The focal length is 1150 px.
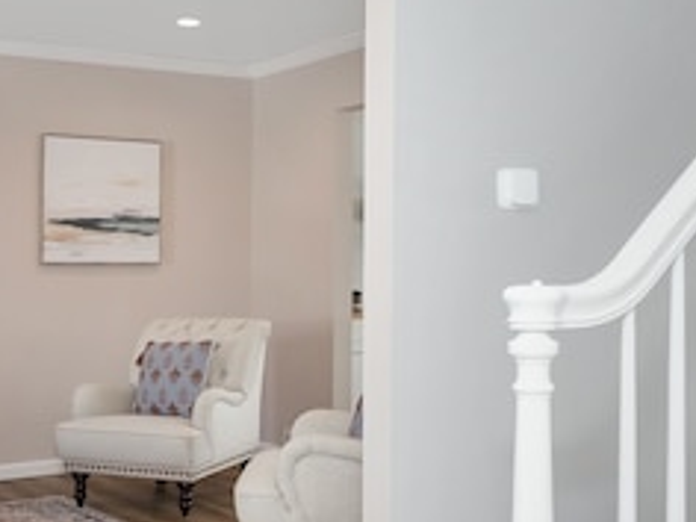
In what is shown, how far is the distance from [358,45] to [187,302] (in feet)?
6.06

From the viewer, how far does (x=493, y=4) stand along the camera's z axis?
312 centimetres

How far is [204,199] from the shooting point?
6865 mm

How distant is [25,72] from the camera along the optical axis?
6.18 meters

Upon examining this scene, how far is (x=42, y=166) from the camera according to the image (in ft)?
20.5

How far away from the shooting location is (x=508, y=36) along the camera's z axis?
3.15 meters

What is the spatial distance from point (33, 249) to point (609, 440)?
3.85 meters

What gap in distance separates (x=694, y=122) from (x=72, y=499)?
11.5 ft

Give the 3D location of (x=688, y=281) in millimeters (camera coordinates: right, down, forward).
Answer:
(1014, 61, 3493)

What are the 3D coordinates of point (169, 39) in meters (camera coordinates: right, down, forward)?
(-0.96, -1.18, 6.12)

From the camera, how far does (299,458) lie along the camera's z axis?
390 cm

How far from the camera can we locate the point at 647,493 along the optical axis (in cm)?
345

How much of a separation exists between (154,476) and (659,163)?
2.79m

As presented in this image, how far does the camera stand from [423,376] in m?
2.99

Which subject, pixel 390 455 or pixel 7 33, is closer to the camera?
pixel 390 455

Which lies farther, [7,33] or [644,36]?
[7,33]

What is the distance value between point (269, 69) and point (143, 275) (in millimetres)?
1438

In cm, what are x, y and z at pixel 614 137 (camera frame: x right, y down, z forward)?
(77, -36, 338)

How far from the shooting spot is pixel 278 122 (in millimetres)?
6787

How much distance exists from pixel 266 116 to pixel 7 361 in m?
2.10

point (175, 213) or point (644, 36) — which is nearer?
point (644, 36)
